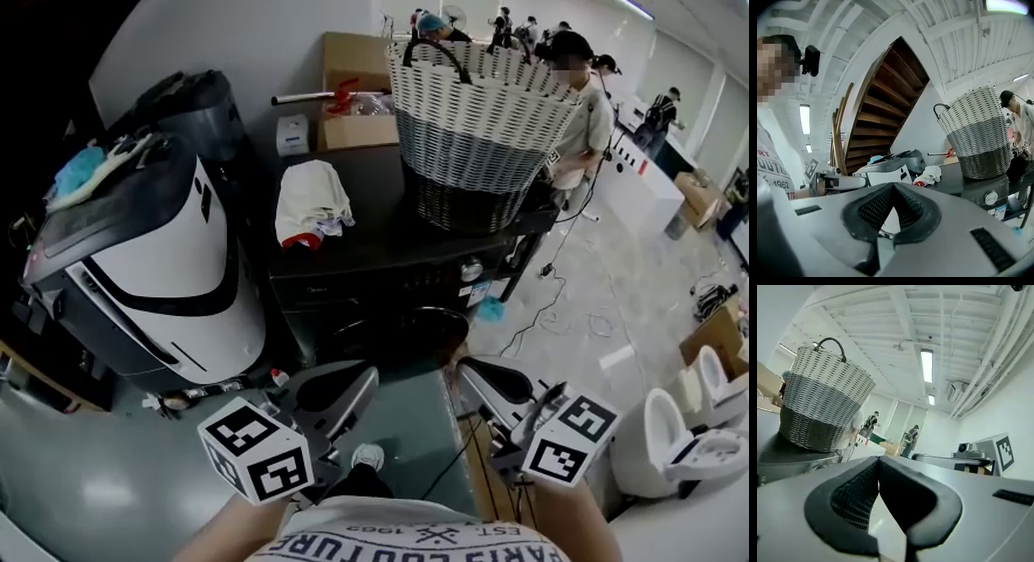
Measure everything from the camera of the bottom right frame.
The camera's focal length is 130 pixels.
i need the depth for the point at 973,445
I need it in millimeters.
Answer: I'd say 248 millimeters.
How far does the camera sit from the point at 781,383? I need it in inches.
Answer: Estimated at 46.7 inches.
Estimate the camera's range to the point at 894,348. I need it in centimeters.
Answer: Depth: 244.2 centimeters.
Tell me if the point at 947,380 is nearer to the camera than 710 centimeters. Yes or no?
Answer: yes
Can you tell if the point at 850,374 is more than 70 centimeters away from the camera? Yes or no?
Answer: no
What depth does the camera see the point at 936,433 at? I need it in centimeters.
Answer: The camera is 491.3 centimeters from the point at 936,433.
